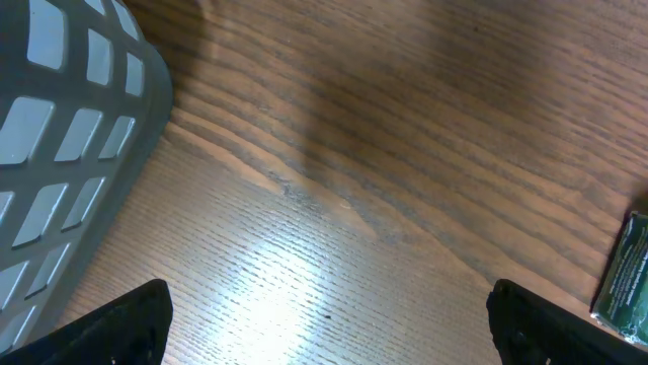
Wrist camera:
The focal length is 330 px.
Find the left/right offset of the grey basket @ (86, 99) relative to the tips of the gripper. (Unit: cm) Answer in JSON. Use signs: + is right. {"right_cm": -9}
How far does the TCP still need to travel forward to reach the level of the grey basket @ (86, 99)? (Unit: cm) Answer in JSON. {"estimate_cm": 5}
